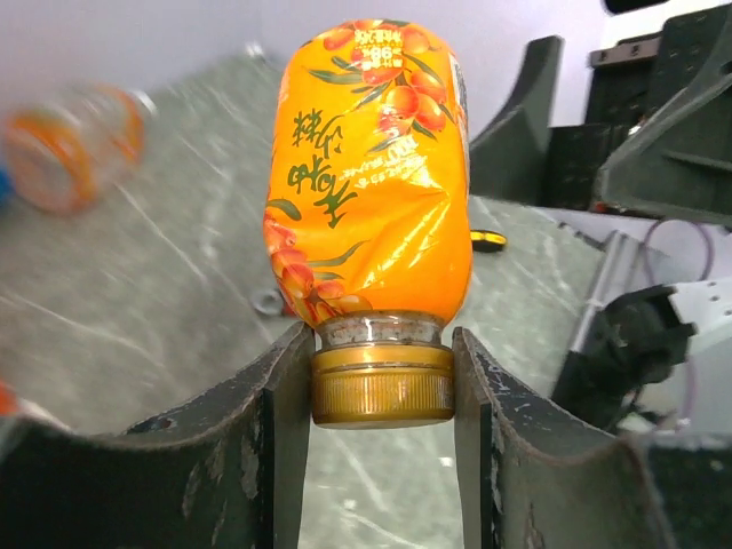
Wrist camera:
3D dist pixel (133, 132) to pixel (538, 203): 53 centimetres
estimated depth of pixel (538, 203): 29 centimetres
pixel (491, 85) z-depth: 73 centimetres
pixel (133, 132) depth (from camera): 63 centimetres
